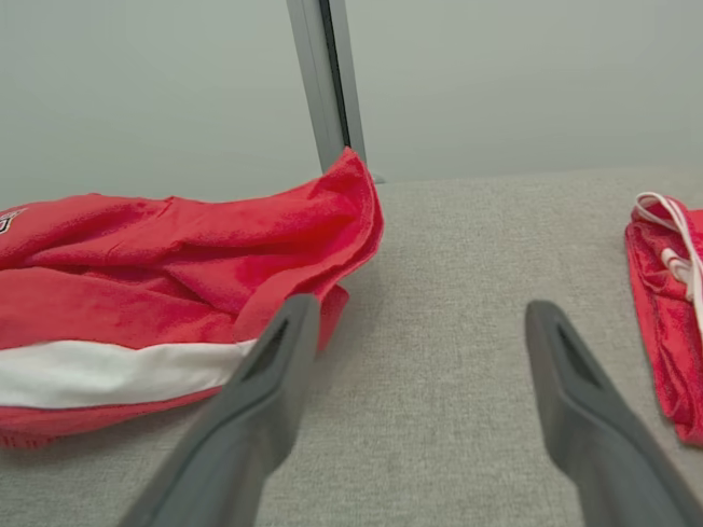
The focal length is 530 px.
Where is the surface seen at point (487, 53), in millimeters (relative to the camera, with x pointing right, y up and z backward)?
(161, 250, -616)

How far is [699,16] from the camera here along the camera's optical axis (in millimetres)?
552

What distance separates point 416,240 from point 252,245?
0.116m

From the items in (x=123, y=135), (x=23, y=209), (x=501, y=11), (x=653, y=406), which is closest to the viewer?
(x=653, y=406)

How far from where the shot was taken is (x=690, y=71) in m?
0.584

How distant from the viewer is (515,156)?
68.0 centimetres

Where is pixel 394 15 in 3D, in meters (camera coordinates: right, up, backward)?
(0.050, 0.285, -0.612)

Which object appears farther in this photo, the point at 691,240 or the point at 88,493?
the point at 691,240

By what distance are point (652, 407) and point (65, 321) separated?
24.1cm

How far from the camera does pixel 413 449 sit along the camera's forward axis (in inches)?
7.99

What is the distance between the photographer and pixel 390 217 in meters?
0.370

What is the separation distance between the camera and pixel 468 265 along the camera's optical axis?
300 mm

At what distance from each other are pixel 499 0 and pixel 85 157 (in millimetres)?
581

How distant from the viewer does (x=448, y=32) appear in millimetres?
612

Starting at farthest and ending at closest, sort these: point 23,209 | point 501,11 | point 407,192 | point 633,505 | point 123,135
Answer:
point 123,135 > point 501,11 > point 407,192 > point 23,209 > point 633,505

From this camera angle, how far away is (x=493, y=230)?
13.13 inches

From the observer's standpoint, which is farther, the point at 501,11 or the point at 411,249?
the point at 501,11

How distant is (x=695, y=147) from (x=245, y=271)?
0.641 metres

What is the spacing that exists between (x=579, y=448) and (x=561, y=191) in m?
0.337

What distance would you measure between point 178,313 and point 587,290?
0.202 metres

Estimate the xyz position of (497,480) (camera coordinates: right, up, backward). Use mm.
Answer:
(54, -80, -187)

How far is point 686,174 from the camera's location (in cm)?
38.2

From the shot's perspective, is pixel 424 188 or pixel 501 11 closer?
pixel 424 188
